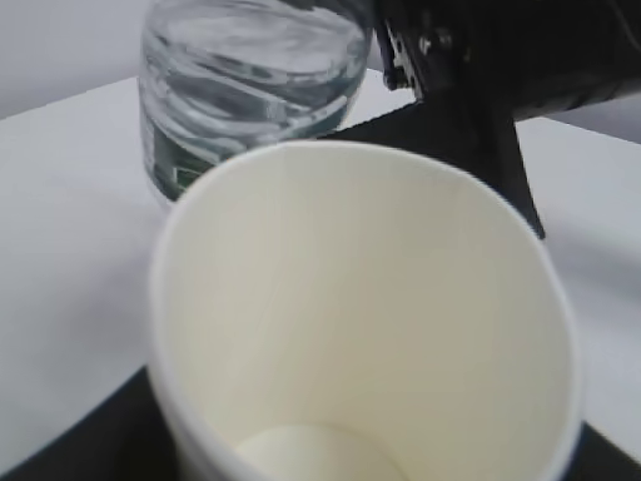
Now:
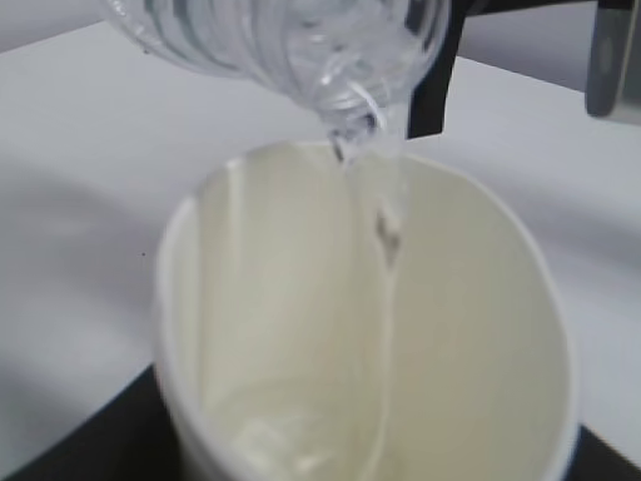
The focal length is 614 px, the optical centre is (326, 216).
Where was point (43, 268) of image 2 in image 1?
[100, 301]
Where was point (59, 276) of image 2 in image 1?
[115, 308]
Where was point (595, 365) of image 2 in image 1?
[629, 401]
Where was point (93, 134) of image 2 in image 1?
[143, 177]
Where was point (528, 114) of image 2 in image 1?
[556, 158]
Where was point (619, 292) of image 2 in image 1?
out of view
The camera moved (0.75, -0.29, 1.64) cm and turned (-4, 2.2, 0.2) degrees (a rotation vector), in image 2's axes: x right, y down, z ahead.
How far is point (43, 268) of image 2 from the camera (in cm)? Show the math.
In image 1: (100, 301)
Lens distortion: small
With the camera's turn undone = (100, 301) rotated by (4, -2.2, -0.2) degrees = (75, 259)
Disparity in x = 75 - 43 = 32 px
Pixels from centre = 75 - 326 = -251 px
Depth = (focal length · move right - pixels from centre · move ahead) / disparity = (614 · 0.75 - (-251) · 1.64) / 32 = (460.5 - (-411.64)) / 32 = 872.14 / 32 = 27.3 cm
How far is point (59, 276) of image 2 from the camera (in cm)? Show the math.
In image 1: (115, 308)
Lens distortion: small
With the camera's turn undone = (115, 308) rotated by (4, -2.2, -0.2) degrees = (90, 266)
Disparity in x = 90 - 59 = 31 px
Pixels from centre = 90 - 326 = -236 px
Depth = (focal length · move right - pixels from centre · move ahead) / disparity = (614 · 0.75 - (-236) · 1.64) / 31 = (460.5 - (-387.04)) / 31 = 847.54 / 31 = 27.3 cm
